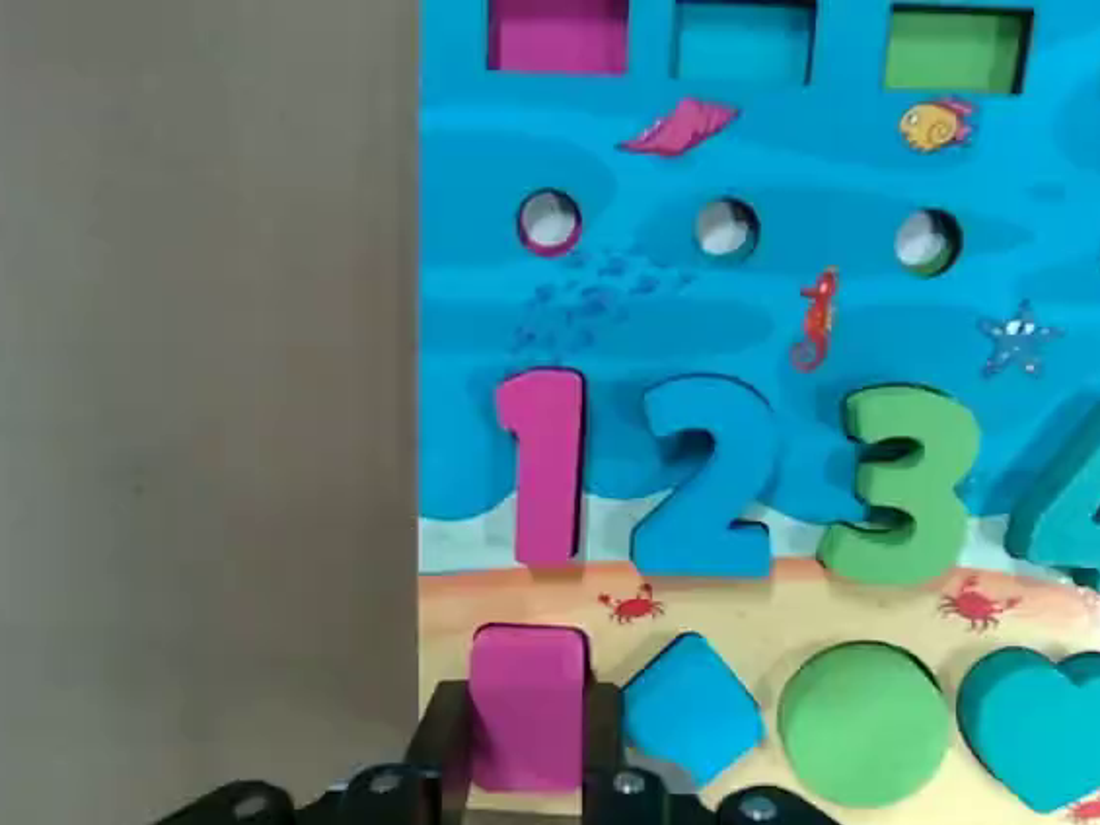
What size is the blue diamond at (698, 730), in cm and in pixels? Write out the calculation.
Physical span ≈ 2.8 cm
Edge pixels: (644, 666), (729, 767)
Apparent span = √((729 − 644)² + (767 − 666)²) = 132 px
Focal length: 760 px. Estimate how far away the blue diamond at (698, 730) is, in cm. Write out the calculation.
Depth = focal length × physical span / apparent span = 760 × 2.8 / 132 = 16.1 cm
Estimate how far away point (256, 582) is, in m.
0.161
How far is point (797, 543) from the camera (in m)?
0.148
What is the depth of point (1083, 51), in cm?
12.8
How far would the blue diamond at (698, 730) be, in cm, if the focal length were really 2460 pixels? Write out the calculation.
Depth = focal length × physical span / apparent span = 2460 × 2.8 / 132 = 52.2 cm
